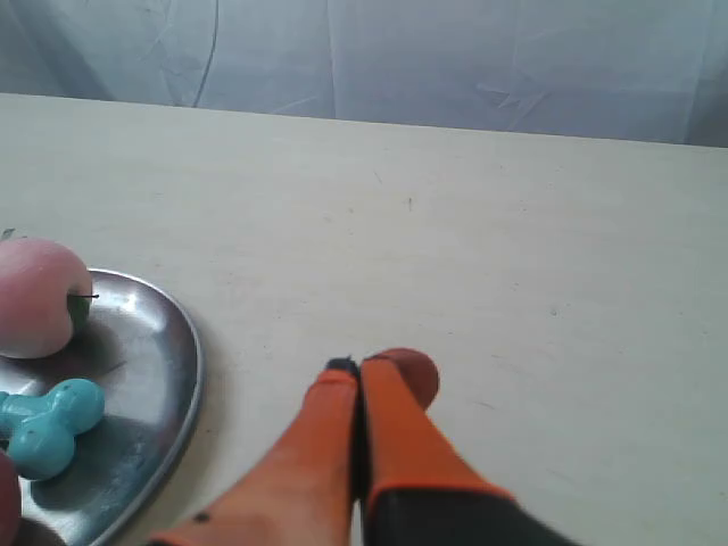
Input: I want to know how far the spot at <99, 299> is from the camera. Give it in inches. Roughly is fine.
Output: 17in
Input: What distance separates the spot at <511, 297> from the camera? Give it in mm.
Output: 425mm
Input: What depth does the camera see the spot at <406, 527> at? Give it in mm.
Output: 62mm
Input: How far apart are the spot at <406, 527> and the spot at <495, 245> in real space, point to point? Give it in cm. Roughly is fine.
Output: 44cm
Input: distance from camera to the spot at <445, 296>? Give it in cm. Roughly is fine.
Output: 43cm
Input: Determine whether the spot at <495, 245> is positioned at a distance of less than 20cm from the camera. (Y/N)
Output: N
